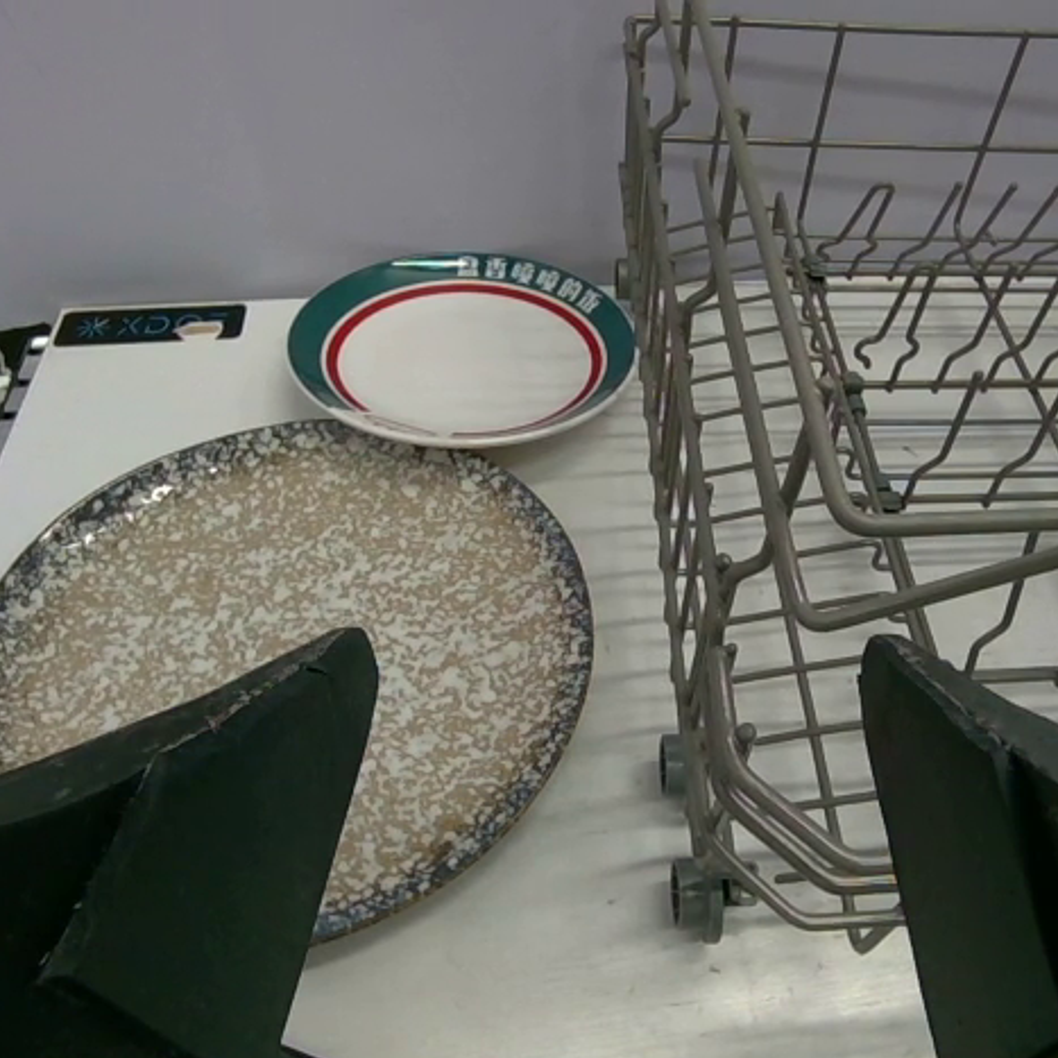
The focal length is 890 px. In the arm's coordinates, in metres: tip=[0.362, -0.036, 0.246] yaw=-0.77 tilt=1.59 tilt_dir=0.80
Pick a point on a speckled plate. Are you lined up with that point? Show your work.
Speckled plate: at (257, 542)
Going straight down, the gripper lands at: (587, 1008)
Gap right in the image ≈ -0.174 m
Gap up in the image ≈ 0.206 m
Image right, in the arm's axes = (cos(yaw), sin(yaw)) = (cos(-0.77), sin(-0.77)) = (0.718, -0.696)
Image up, in the arm's axes = (-sin(yaw), cos(yaw)) = (0.696, 0.718)
Move = gap right × image right + gap up × image up = -0.174 × (0.718, -0.696) + 0.206 × (0.696, 0.718) = (0.018, 0.269) m
Goal = tip + move = (0.362, -0.036) + (0.018, 0.269) = (0.380, 0.233) m
Length of the move = √(0.018² + 0.269²) = 0.270 m
Lined up (within 0.02 m)? 0.270 ≥ 0.02, so no
